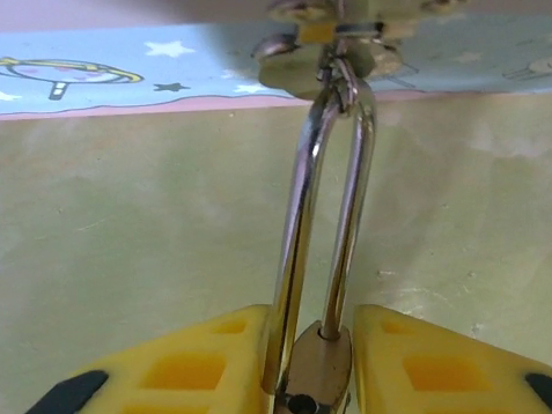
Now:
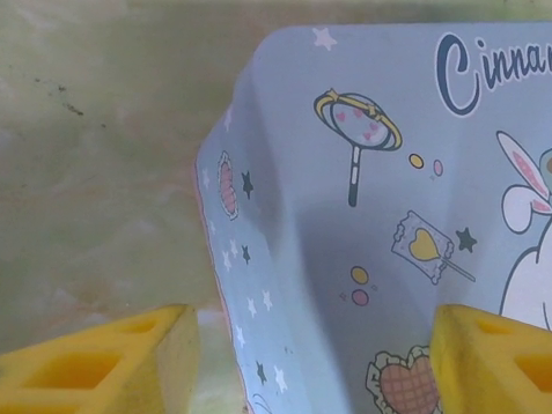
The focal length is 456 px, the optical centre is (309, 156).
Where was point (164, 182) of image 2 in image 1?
out of view
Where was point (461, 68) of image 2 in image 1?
out of view
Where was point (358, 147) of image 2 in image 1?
moved
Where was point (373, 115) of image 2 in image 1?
moved
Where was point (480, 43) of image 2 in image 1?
out of view
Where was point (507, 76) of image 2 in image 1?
out of view
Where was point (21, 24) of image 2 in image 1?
out of view
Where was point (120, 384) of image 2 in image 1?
on the gripper
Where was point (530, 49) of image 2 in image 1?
out of view
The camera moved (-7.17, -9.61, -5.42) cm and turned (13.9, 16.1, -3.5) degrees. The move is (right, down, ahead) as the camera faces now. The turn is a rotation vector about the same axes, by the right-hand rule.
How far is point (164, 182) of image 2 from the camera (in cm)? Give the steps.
Match in image 1: out of view, so can't triangulate
Estimated depth ≈ 15.3 cm
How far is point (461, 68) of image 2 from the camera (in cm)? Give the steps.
Match in image 1: out of view, so can't triangulate
Estimated depth ≈ 12.2 cm
